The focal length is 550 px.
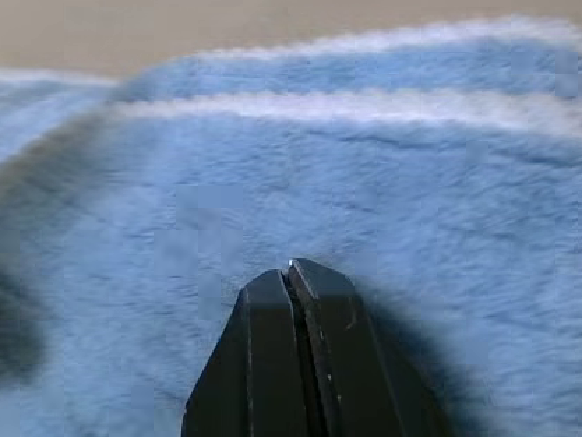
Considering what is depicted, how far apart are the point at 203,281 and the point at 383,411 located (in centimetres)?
5.3

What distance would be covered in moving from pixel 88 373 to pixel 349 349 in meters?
0.057

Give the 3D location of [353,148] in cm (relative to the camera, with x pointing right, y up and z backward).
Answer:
(1.2, 1.4, -11.2)

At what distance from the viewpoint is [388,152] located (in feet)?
0.355

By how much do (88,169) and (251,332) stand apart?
94mm

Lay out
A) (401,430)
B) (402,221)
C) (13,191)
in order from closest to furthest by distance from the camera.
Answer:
1. (401,430)
2. (402,221)
3. (13,191)

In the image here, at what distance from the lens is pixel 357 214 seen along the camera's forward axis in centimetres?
10.4

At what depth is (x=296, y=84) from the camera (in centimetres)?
14.0

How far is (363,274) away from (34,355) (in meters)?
0.069

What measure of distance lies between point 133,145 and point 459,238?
0.296ft

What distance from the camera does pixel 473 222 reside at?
0.093 meters

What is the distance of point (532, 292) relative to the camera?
0.084 metres

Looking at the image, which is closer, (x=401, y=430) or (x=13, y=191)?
(x=401, y=430)

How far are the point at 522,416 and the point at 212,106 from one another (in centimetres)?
10.0

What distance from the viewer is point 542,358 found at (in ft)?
0.257

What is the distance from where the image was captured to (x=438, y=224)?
96mm

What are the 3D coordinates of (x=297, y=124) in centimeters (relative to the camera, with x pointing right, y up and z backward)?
(0.1, 2.0, -12.3)

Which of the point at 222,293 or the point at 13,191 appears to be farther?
the point at 13,191

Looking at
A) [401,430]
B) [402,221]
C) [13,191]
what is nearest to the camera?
[401,430]

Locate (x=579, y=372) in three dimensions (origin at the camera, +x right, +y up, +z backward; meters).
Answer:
(0.038, -0.020, -0.076)

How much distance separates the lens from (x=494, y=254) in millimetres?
89

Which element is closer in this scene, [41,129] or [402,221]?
[402,221]

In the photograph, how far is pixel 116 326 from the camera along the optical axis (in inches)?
4.18
